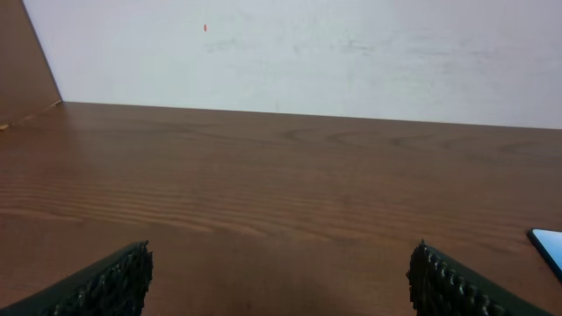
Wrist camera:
**Question:** Find: distance between gripper tips and the phone. I need it in centimeters. Tell me briefly.
**Answer:** 38 centimetres, roughly.

